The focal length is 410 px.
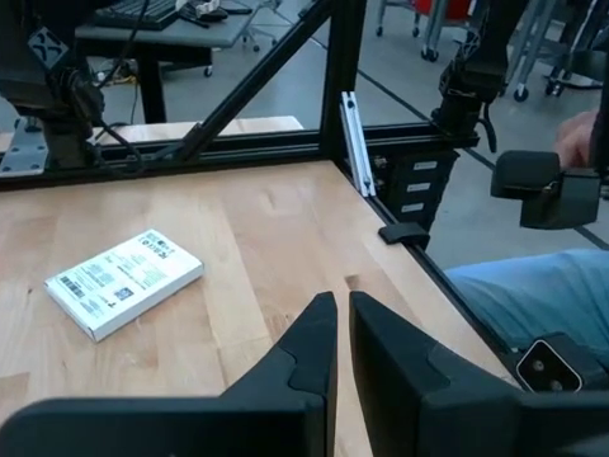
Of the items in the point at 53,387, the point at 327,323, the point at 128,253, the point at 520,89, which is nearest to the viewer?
the point at 327,323

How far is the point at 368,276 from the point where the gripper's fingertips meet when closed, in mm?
320

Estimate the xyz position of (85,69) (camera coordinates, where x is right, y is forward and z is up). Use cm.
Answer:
(-24.9, 46.4, 18.1)

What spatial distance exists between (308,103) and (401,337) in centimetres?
292.0

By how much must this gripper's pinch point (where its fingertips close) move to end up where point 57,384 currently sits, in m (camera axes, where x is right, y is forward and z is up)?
(-0.191, 0.188, -0.094)

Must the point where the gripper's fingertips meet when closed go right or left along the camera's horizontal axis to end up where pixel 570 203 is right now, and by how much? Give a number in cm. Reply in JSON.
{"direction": "right", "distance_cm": 20.1}

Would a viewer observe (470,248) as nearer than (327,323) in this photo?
No

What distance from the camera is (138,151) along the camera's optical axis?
0.551m

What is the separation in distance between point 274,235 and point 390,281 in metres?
0.137

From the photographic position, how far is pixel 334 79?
1.829 ft

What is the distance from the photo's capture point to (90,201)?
1.597 ft

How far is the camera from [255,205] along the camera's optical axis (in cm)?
51.2

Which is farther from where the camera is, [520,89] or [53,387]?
[520,89]

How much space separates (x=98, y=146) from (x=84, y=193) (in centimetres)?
7.7

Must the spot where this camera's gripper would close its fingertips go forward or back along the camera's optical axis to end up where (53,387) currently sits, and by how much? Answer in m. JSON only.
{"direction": "forward", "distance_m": 0.186}

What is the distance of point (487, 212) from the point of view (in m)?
2.114

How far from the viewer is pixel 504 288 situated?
741 millimetres

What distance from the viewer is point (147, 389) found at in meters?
0.301

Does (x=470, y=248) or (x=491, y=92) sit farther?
(x=470, y=248)

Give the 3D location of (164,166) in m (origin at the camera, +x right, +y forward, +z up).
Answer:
(-0.186, 0.544, 0.082)

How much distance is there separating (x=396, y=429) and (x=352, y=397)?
25.8 cm

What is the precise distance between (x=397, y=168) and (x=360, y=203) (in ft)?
0.567

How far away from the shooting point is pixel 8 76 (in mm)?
428

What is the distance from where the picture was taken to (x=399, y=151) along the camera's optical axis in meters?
0.659

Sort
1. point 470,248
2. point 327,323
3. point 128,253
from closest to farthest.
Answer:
1. point 327,323
2. point 128,253
3. point 470,248

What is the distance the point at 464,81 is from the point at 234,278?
18.67 inches

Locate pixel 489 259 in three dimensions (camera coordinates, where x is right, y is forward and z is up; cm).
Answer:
(81.3, 181.1, -13.7)
